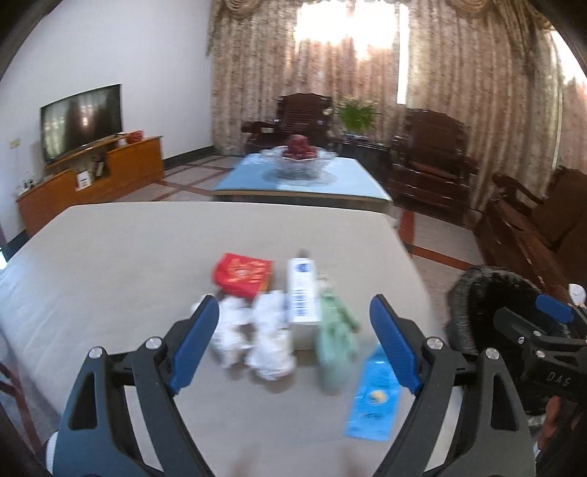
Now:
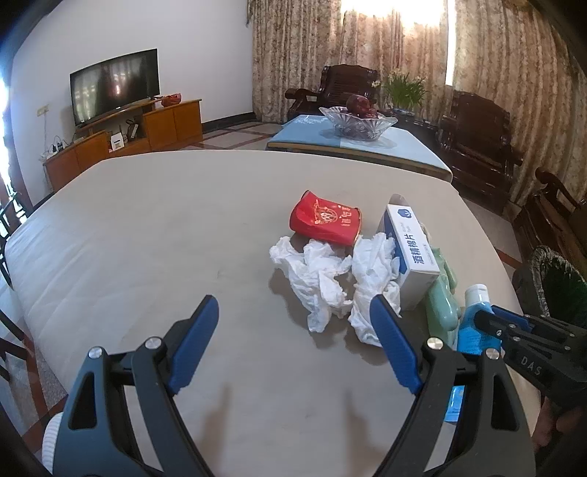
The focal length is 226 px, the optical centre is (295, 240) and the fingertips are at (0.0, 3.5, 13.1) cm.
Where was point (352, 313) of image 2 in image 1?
[248, 355]
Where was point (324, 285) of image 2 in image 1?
[225, 335]
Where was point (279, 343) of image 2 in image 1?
[201, 377]
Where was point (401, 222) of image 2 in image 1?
[297, 277]
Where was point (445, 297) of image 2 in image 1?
[325, 342]
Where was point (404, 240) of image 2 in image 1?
[293, 296]
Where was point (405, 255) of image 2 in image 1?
[291, 309]
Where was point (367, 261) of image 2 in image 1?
[262, 315]
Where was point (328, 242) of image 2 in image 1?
[240, 296]
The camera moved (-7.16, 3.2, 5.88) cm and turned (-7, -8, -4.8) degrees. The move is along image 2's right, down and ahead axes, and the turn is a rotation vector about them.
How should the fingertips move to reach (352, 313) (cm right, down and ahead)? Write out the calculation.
Same point in image 1: (248, 355)
Lens distortion: too large to triangulate
Depth ≈ 16.9 cm
Right of the camera ≈ 4.5 cm
Down from the camera ≈ 5.8 cm
From the fingertips = (right, down, depth) − fingertips = (4.5, 5.8, 16.9) − (0.0, 3.5, 13.1) = (4.5, 2.3, 3.8) cm
Between the fingers? no
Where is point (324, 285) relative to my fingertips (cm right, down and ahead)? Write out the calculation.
Same point in image 1: (225, 335)
Lens distortion: too large to triangulate
Depth ≈ 16.8 cm
Right of the camera = (x − centre x) × depth / focal length = (324 − 295) × 16.8 / 226 = 2.2 cm
Down from the camera = (y − centre y) × depth / focal length = (285 − 240) × 16.8 / 226 = 3.3 cm
From the fingertips = (right, down, depth) − fingertips = (2.2, 3.3, 16.8) − (0.0, 3.5, 13.1) = (2.2, -0.2, 3.7) cm
Between the fingers? no
